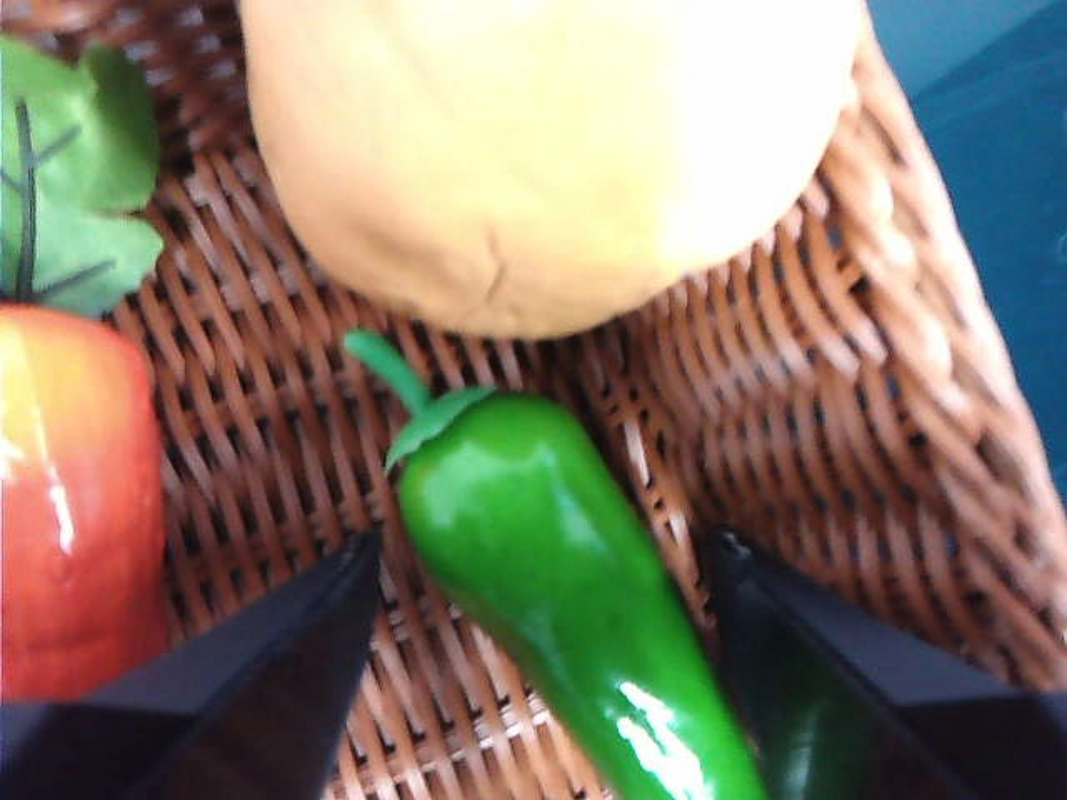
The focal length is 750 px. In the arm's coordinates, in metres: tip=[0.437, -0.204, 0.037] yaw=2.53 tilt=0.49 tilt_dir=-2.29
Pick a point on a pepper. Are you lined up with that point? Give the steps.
Pepper: at (559, 590)
Spot straight below the gripper: (545, 553)
Offset right in the image ≈ 0.001 m
Offset up in the image ≈ -0.004 m
Image right, in the arm's axes = (cos(yaw), sin(yaw)) = (cos(2.53), sin(2.53)) = (-0.819, 0.574)
Image up, in the arm's axes = (-sin(yaw), cos(yaw)) = (-0.574, -0.819)
Move = offset right · image right + offset up · image up = 0.001 · (-0.819, 0.574) + (-0.004) · (-0.574, -0.819) = (0.001, 0.004) m
Target = tip + move = (0.437, -0.204) + (0.001, 0.004) = (0.438, -0.200) m
Length of the move = √(0.001² + 0.004²) = 0.004 m
Lined up (within 0.02 m)? 0.004 < 0.02, so yes
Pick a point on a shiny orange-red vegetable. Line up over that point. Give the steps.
Shiny orange-red vegetable: at (67, 502)
Spot straight below the gripper: (545, 553)
Offset right in the image ≈ -0.068 m
Offset up in the image ≈ 0.008 m
Image right, in the arm's axes = (cos(yaw), sin(yaw)) = (cos(2.53), sin(2.53)) = (-0.819, 0.574)
Image up, in the arm's axes = (-sin(yaw), cos(yaw)) = (-0.574, -0.819)
Move = offset right · image right + offset up · image up = -0.068 · (-0.819, 0.574) + 0.008 · (-0.574, -0.819) = (0.051, -0.046) m
Target = tip + move = (0.437, -0.204) + (0.051, -0.046) = (0.488, -0.250) m
Length of the move = √(0.051² + (-0.046)²) = 0.069 m
Already lined up (within 0.02 m)? 0.069 ≥ 0.02, so no
